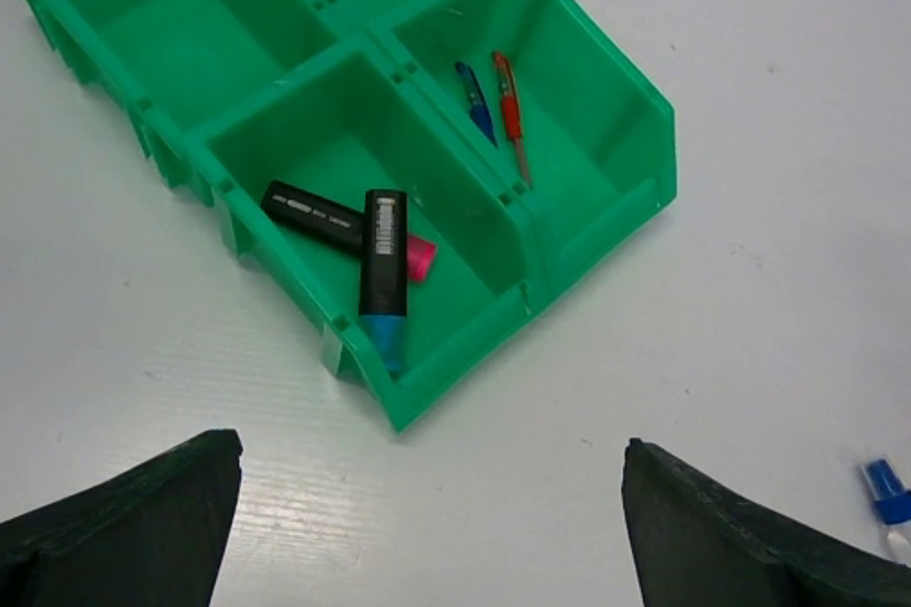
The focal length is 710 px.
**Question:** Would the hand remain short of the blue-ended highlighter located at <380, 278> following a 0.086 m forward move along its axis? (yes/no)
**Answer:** yes

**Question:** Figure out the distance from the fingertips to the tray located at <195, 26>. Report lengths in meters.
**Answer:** Around 0.421 m to the tray located at <195, 26>.

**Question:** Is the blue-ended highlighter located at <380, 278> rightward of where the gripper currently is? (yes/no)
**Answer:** no

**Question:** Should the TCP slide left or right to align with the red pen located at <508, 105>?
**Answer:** For the red pen located at <508, 105>, it's right.

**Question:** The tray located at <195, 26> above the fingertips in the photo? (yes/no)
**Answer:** Yes.

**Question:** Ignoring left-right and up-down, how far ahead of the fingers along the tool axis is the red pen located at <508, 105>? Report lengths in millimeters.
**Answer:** The red pen located at <508, 105> is 354 mm ahead.

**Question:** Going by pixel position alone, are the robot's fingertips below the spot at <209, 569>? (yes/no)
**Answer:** No.

